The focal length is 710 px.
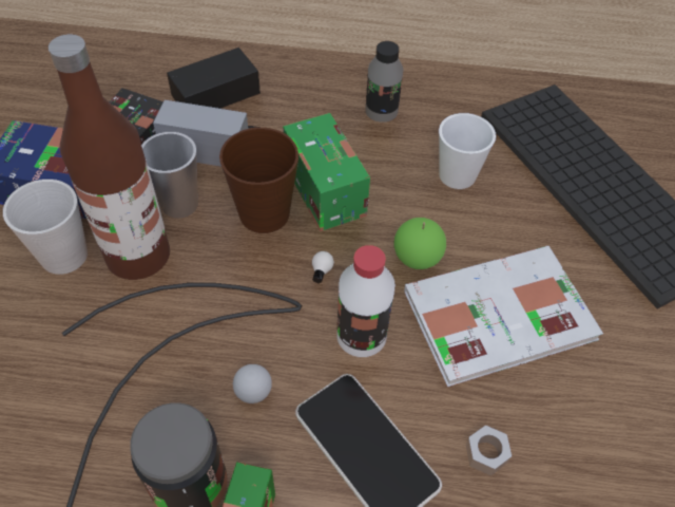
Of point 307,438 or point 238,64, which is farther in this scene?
point 238,64

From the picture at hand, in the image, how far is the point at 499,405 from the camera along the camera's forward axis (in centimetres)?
75.2

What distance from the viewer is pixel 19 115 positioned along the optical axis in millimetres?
987

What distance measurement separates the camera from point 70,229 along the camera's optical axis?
0.781 metres

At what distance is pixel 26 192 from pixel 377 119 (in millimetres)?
462

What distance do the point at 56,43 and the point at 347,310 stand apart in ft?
1.175

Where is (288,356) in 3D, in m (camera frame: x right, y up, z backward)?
(-0.053, -0.112, -0.779)

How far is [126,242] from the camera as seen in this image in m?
0.776

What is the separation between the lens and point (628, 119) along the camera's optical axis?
1014mm

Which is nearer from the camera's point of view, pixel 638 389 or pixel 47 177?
pixel 638 389

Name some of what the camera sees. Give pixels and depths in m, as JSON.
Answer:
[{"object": "cup", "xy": [259, 165], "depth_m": 0.874}, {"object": "book", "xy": [500, 315], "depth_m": 0.800}]

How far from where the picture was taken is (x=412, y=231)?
2.674 ft

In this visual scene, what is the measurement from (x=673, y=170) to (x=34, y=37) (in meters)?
0.945

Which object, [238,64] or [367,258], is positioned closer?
[367,258]

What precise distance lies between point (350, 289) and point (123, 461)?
0.920 feet

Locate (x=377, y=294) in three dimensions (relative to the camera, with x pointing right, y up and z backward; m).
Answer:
(0.038, -0.040, -0.693)

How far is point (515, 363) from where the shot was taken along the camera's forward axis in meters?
0.778

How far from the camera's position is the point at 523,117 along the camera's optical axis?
3.236 ft
